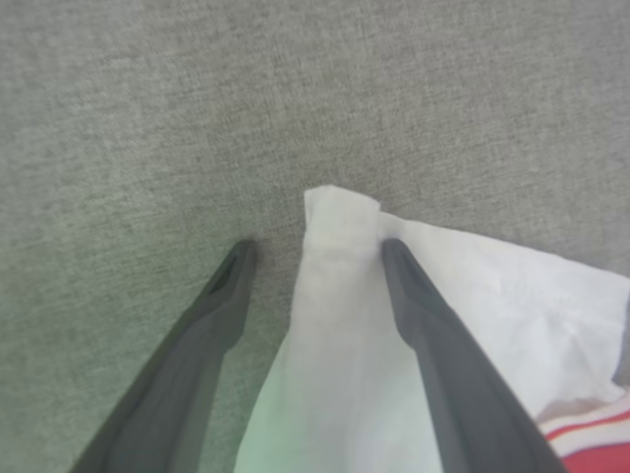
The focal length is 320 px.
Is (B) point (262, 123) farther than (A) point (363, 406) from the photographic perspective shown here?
No

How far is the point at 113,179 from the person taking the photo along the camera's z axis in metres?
0.09

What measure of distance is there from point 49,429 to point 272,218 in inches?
3.86

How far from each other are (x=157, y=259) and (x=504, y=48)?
121 mm

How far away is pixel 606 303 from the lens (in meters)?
0.11

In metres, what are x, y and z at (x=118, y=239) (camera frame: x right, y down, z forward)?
(-0.055, 0.001, 0.093)

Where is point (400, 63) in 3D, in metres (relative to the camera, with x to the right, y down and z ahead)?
(0.025, -0.050, 0.090)

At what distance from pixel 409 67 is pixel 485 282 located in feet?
0.25

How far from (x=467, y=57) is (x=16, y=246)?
0.459ft

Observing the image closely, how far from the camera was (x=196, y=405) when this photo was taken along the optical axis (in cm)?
6.6

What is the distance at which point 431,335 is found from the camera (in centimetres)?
7.2

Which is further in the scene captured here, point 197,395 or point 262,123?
point 262,123

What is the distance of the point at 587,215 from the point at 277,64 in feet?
0.38

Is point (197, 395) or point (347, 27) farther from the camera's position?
point (347, 27)

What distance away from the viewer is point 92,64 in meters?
0.08

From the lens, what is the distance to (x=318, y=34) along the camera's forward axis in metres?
0.09

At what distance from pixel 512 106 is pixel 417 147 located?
34 mm

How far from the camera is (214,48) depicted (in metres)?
0.09

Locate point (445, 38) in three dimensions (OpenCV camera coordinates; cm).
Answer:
(3.8, -5.8, 9.0)

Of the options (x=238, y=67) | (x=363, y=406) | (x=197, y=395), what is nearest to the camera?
(x=197, y=395)

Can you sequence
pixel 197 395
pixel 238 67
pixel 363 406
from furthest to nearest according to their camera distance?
pixel 363 406, pixel 238 67, pixel 197 395

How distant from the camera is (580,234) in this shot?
4.24 inches

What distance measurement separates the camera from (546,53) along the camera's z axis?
0.306ft
